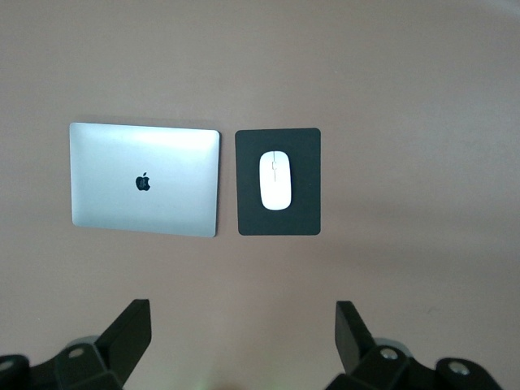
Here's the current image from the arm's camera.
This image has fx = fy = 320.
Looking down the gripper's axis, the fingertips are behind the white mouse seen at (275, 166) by 43.8 cm.
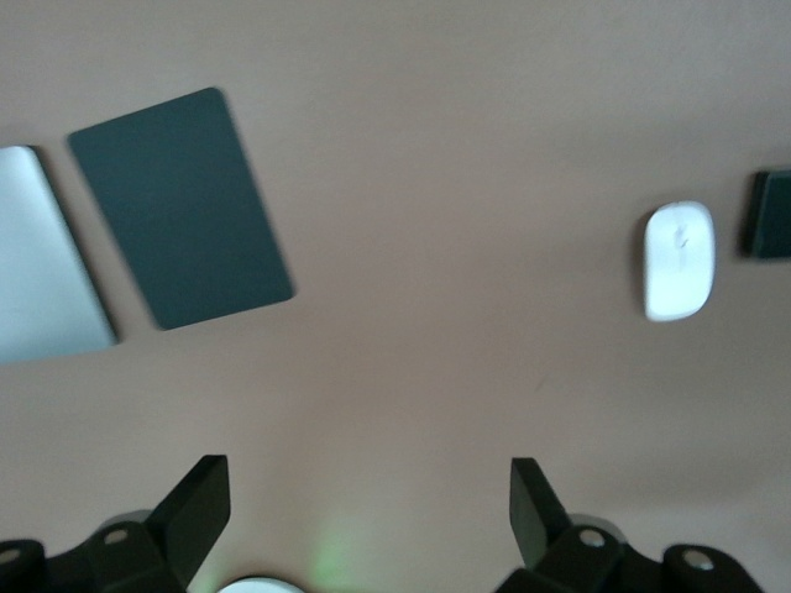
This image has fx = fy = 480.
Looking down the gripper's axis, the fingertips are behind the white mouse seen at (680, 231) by 27.3 cm.
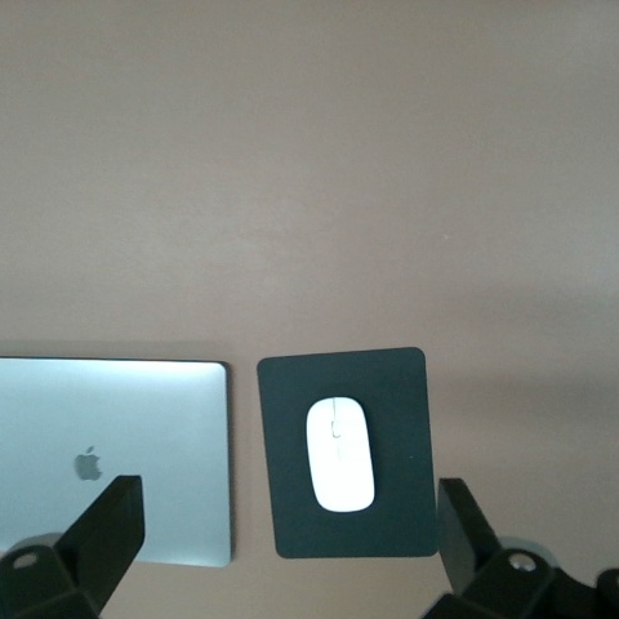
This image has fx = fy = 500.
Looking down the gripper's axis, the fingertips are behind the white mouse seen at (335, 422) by 30.2 cm.
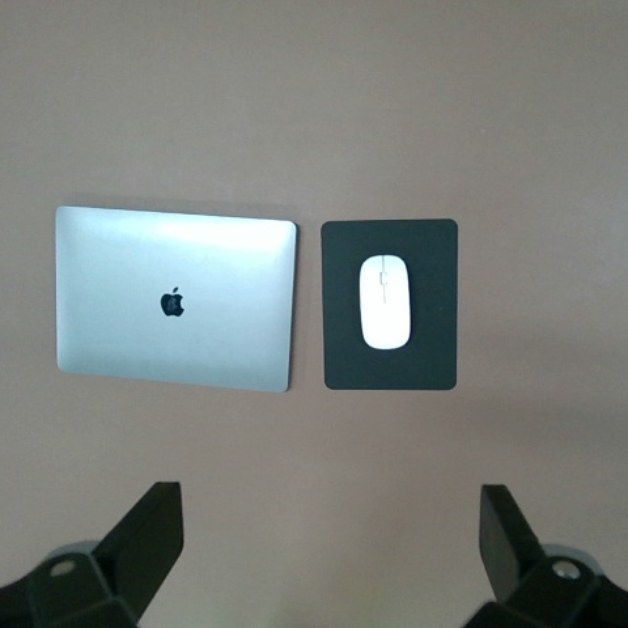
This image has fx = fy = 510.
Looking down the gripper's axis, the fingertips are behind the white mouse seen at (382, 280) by 44.1 cm.
